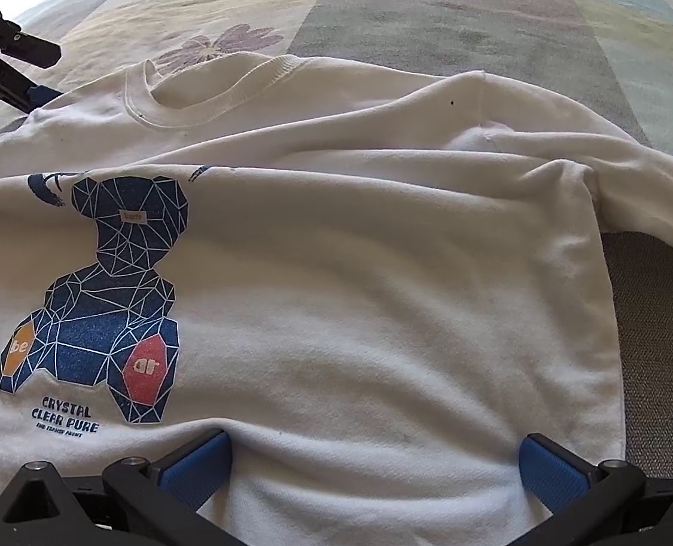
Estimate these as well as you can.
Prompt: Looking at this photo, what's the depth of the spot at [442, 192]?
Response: 17.0 centimeters.

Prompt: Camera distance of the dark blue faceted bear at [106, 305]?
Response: 17.8 centimeters.

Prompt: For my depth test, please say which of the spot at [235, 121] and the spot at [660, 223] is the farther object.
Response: The spot at [235, 121].

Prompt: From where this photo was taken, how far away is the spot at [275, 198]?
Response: 17.7 centimeters.

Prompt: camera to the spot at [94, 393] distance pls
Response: 15.2 centimeters.

